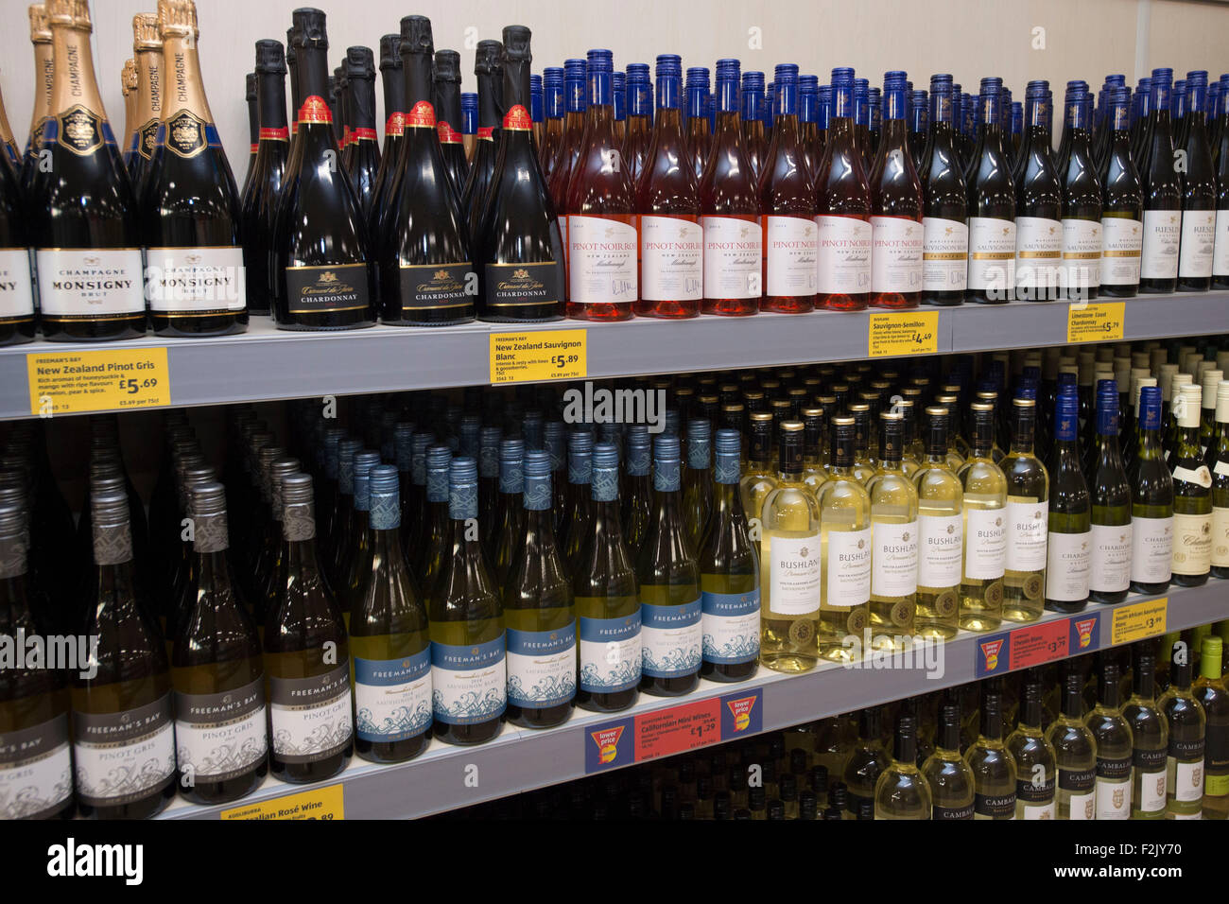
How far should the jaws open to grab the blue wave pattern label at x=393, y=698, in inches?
about 3.4 in
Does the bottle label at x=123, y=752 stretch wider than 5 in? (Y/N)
N
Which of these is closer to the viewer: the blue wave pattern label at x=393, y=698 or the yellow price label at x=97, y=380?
the yellow price label
